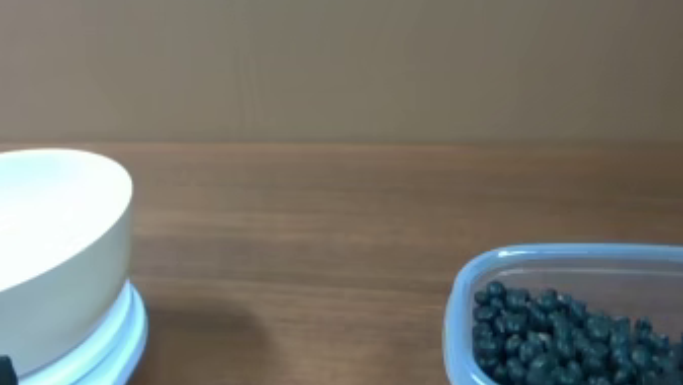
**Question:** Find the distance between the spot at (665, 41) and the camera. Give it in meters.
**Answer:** 0.552 m

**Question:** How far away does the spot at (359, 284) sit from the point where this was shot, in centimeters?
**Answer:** 43.6 cm

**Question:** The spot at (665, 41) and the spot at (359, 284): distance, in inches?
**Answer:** 13.6 in

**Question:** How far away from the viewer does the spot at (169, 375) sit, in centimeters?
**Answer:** 37.2 cm

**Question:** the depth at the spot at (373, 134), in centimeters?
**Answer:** 64.0 cm

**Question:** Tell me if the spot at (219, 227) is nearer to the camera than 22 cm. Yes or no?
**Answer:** no

